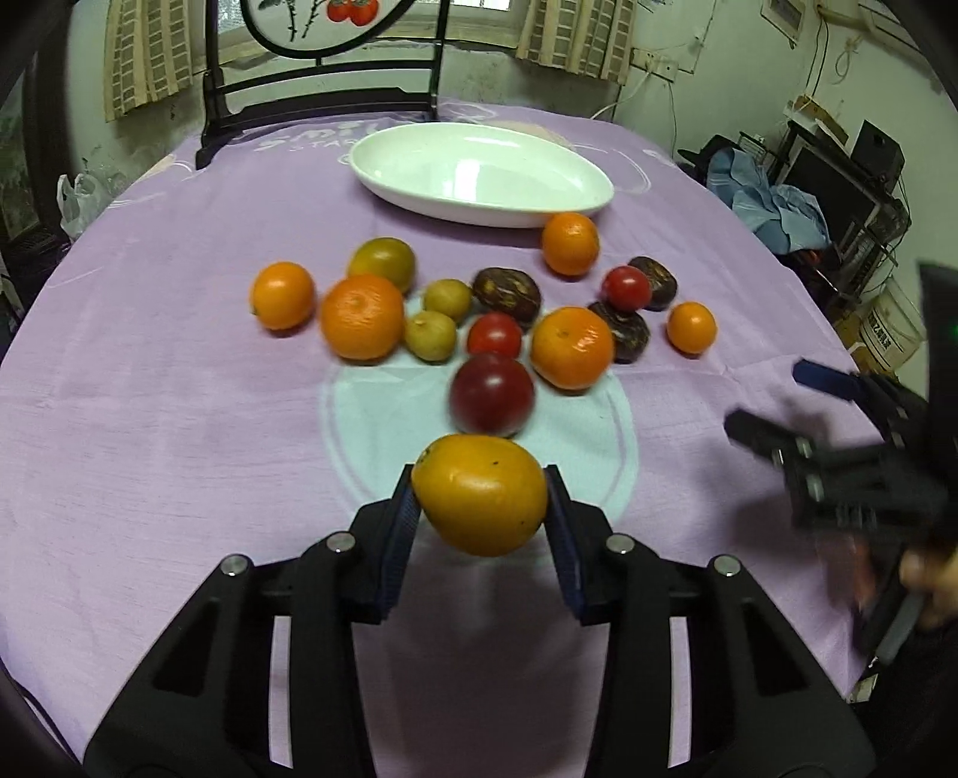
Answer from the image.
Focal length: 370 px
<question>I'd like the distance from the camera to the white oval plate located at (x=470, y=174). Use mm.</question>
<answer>Approx. 333 mm</answer>
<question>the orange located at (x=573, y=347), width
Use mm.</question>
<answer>Approx. 41 mm</answer>
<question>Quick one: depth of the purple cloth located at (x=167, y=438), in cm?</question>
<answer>Approx. 13.6 cm</answer>
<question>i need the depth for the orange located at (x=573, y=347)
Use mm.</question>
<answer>Approx. 173 mm</answer>
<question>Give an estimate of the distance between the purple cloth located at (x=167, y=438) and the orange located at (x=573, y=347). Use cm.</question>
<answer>Approx. 21.3 cm</answer>
